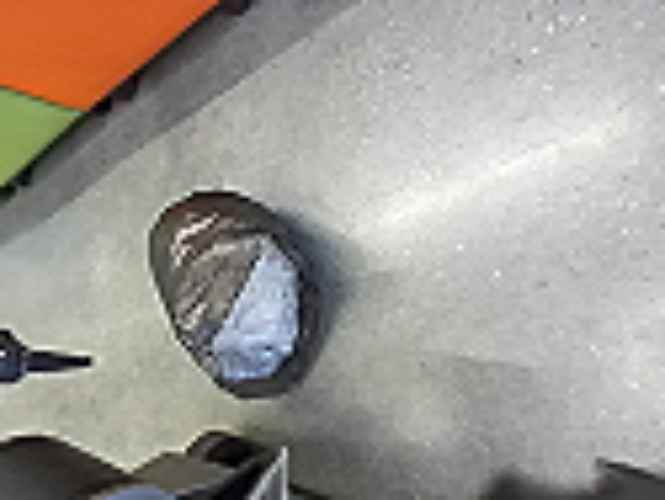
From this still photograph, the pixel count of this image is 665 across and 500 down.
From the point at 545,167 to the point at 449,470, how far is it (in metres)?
0.46

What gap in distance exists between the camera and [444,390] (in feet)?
2.31

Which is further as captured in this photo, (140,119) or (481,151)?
(140,119)

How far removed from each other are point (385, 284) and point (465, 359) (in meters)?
0.17

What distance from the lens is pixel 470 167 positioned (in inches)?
28.19

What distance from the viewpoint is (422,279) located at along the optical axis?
74.4cm

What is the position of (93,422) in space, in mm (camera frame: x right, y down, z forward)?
(-608, 443, 1281)

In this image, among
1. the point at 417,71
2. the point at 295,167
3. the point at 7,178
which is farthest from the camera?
the point at 7,178

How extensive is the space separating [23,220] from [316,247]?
1.25 m

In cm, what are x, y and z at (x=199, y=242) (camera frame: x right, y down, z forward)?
(-19.6, -1.2, 73.4)

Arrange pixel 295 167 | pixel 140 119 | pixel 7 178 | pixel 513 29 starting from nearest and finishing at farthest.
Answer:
pixel 513 29 → pixel 295 167 → pixel 140 119 → pixel 7 178

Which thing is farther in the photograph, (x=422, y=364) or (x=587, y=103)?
(x=422, y=364)

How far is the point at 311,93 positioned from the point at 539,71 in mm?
427

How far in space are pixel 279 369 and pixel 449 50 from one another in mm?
607

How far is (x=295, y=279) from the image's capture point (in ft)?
2.57

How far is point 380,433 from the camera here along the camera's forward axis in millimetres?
760

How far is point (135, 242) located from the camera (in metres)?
1.24

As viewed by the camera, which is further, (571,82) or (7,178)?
(7,178)

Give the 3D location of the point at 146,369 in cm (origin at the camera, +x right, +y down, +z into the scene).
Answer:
(-43.1, 28.0, 116.0)

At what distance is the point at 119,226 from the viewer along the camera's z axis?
4.249 ft

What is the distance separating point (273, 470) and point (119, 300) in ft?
4.08

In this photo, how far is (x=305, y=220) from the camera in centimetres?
90.0

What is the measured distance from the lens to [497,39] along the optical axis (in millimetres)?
709
